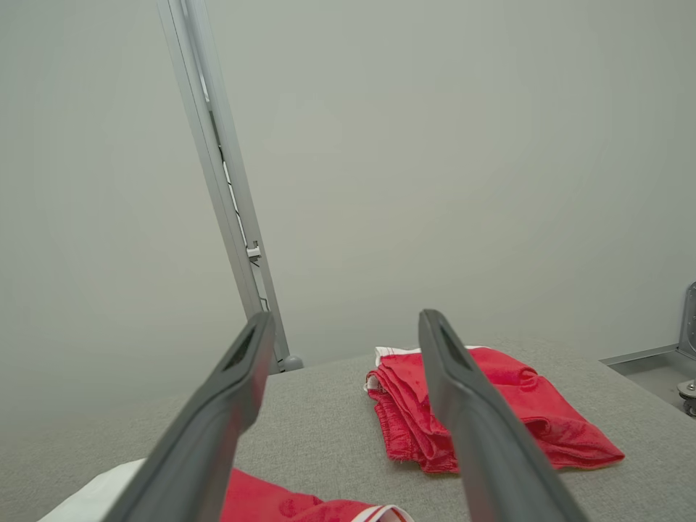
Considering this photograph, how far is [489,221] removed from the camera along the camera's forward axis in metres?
0.728

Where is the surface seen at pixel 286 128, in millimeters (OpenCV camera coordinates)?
(-112, -238, 645)

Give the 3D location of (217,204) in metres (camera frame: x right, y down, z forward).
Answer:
(-0.241, -0.105, 0.661)

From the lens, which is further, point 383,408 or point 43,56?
point 43,56

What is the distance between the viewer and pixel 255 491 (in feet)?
0.892

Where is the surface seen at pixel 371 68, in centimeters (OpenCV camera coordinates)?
(4.1, -33.9, 63.2)

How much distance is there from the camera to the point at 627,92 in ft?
2.230

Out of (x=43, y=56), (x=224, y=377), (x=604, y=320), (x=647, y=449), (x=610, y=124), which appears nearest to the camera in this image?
(x=224, y=377)

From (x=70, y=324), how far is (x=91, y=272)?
0.117 m

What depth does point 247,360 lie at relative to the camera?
0.276ft

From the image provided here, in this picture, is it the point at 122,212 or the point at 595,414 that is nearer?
the point at 595,414

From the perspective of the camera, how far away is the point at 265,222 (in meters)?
0.686

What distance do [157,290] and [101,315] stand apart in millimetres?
122

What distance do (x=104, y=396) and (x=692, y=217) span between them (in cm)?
129.7

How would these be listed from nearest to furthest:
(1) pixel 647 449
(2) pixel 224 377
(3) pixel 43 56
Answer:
(2) pixel 224 377
(1) pixel 647 449
(3) pixel 43 56

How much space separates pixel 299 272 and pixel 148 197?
307 mm

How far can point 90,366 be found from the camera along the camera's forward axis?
703 mm

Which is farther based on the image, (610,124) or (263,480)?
(610,124)

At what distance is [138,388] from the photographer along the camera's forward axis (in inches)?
28.72

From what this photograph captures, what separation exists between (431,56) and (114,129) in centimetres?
56.6

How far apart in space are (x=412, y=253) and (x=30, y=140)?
716 millimetres

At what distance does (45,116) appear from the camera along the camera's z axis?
1.905 feet

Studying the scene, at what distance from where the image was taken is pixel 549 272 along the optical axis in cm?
77.0
